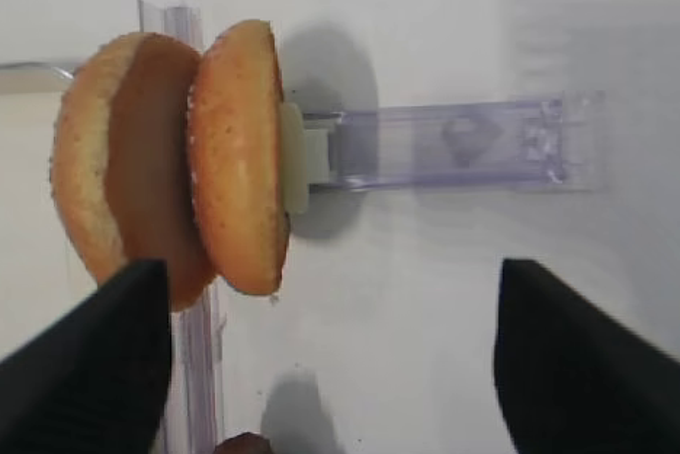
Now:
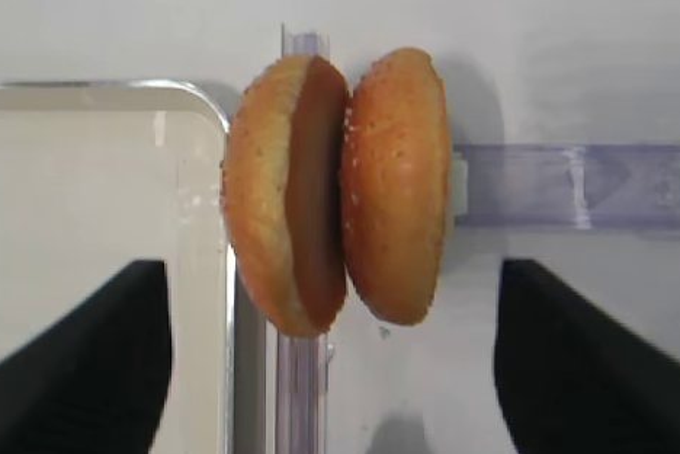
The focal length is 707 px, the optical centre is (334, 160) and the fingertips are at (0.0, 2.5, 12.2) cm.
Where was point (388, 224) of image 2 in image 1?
[223, 200]
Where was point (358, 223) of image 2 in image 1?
[199, 200]
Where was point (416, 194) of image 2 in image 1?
[247, 169]
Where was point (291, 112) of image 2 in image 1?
[111, 95]
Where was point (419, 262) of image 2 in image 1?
[256, 236]
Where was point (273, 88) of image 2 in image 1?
[97, 70]
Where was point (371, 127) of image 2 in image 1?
[203, 104]
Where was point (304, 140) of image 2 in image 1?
[131, 121]
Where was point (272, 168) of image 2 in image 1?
[89, 152]
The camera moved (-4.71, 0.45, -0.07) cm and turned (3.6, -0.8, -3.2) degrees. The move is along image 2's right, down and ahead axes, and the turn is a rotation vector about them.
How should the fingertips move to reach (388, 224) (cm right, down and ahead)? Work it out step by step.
Same point in image 1: (223, 200)
Lens distortion: small
With the camera's turn undone = (223, 200) rotated by (-3.6, 0.8, 3.2) degrees = (229, 239)
Disparity in x = 229 − 388 = -159 px
Pixels from centre = 229 − 334 = -105 px
Depth = (focal length × move right − pixels from centre × move ahead) / disparity = (707 × (-4.71) − (-105) × (-0.07)) / (-159) = (-3329.97 − 7.35) / (-159) = -3337.32 / (-159) = 21.0 cm
Right of the camera = (x − centre x) × depth / focal length = (388 − 334) × 21.0 / 707 = 1.6 cm
Down from the camera = (y − centre y) × depth / focal length = (224 − 160) × 21.0 / 707 = 1.9 cm
Offset = (right, down, depth) − fingertips = (1.6, 1.9, 21.0) − (0.0, 2.5, 12.2) = (1.6, -0.6, 8.8) cm
Is that point where the fingertips would close? no
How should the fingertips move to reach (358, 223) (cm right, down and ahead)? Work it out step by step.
Same point in image 1: (199, 200)
Lens distortion: small
With the camera's turn undone = (199, 200) rotated by (-3.6, 0.8, 3.2) degrees = (205, 237)
Disparity in x = 205 − 358 = -153 px
Pixels from centre = 205 − 334 = -129 px
Depth = (focal length × move right − pixels from centre × move ahead) / disparity = (707 × (-4.71) − (-129) × (-0.07)) / (-153) = (-3329.97 − 9.03) / (-153) = -3339 / (-153) = 21.8 cm
Right of the camera = (x − centre x) × depth / focal length = (358 − 334) × 21.8 / 707 = 0.7 cm
Down from the camera = (y − centre y) × depth / focal length = (223 − 160) × 21.8 / 707 = 1.9 cm
Offset = (right, down, depth) − fingertips = (0.7, 1.9, 21.8) − (0.0, 2.5, 12.2) = (0.7, -0.6, 9.6) cm
Is that point where the fingertips would close? no
